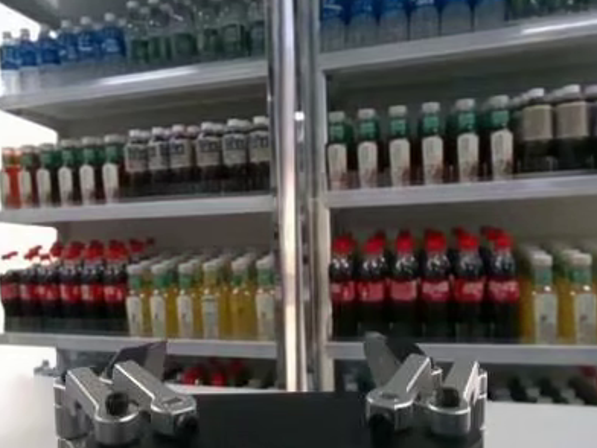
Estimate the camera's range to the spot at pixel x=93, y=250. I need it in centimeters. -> approx. 137.6 centimeters
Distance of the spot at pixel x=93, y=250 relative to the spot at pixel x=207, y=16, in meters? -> approx. 0.710 meters
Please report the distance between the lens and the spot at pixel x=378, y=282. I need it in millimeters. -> approx. 1192 millimeters
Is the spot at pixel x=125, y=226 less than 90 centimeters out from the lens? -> no
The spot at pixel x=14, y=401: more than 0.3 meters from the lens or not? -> yes
